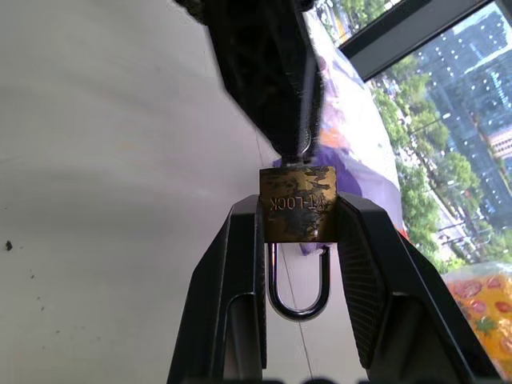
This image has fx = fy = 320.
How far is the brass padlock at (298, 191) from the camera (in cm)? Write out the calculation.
True size ≈ 2.3 cm
Edges: (298, 165), (298, 241)
Apparent size = 241 - 165 = 76 px
Distance from the camera = focal length · true size / apparent size = 320 · 2.3 / 76 = 9.7 cm
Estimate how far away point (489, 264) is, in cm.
32.3
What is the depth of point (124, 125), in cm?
24.6
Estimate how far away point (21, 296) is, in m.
0.151
